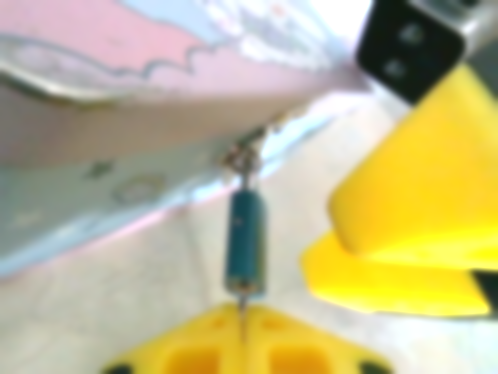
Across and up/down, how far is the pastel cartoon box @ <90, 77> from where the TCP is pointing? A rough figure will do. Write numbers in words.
left by two centimetres, up by seven centimetres
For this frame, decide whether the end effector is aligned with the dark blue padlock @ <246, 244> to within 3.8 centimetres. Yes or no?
yes
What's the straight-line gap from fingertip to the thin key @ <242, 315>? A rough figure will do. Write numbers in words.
one centimetre
